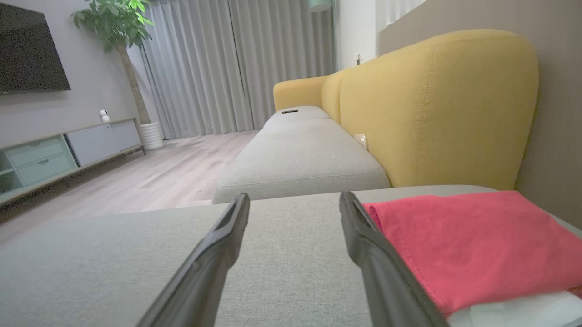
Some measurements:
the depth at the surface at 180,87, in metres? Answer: 3.699
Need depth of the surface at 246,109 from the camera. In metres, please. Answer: 3.789
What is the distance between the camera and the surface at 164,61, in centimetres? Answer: 354.6
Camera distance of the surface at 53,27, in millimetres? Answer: 2119
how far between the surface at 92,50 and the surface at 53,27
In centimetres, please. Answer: 45.2
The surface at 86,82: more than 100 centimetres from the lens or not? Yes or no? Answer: Yes
